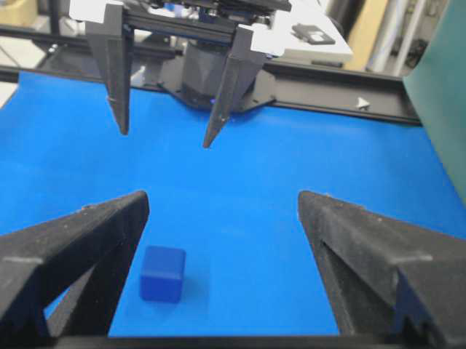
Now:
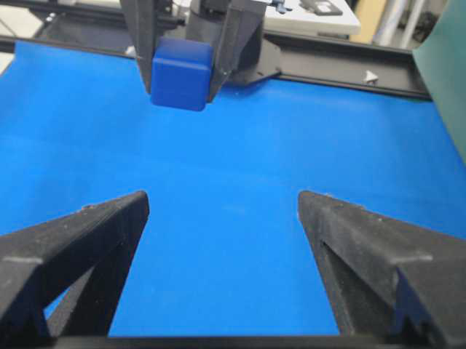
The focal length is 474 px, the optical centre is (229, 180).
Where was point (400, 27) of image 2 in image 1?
[392, 53]
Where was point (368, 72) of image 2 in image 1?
[359, 98]
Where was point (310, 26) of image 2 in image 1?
[304, 55]
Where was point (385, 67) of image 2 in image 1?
[377, 94]
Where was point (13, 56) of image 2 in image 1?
[17, 85]
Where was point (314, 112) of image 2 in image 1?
[308, 138]
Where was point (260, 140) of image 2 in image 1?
[256, 166]
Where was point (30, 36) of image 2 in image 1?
[33, 67]
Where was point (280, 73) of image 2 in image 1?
[275, 101]
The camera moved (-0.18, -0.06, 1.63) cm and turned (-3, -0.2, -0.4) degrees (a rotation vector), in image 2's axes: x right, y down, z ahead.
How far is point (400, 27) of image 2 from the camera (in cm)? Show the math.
Same point in image 1: (392, 53)
Lens distortion: small
With the camera's turn undone = (392, 53) rotated by (3, 0.2, 0.4) degrees = (397, 27)
Disparity in x = 397 - 400 = -3 px, too small to triangulate
Depth by eye ~ 269.8 cm
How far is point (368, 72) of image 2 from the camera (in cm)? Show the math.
Same point in image 1: (359, 98)
Lens distortion: small
With the camera's turn undone = (359, 98) rotated by (3, 0.2, 0.4) degrees = (363, 73)
Disparity in x = 363 - 368 = -5 px, too small to triangulate
Depth by eye ~ 84.6 cm
